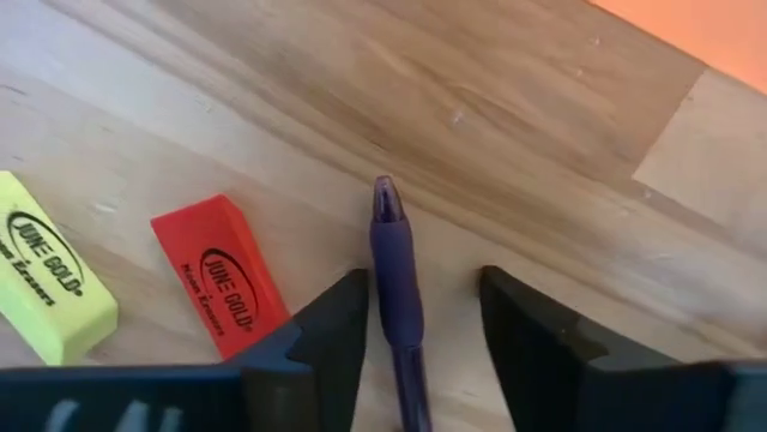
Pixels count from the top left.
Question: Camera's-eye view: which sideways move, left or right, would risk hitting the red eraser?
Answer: Left.

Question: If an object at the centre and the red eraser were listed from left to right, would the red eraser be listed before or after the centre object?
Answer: Before.

